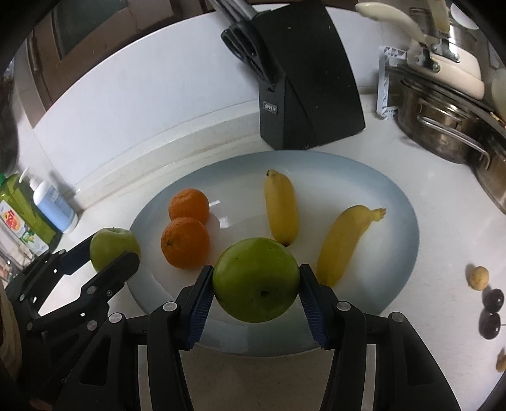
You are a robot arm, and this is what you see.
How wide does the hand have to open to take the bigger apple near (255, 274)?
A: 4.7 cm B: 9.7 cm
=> A
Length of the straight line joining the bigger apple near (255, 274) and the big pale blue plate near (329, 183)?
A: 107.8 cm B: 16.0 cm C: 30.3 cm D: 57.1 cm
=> B
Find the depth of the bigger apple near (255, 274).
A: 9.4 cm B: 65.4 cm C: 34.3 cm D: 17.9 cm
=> A
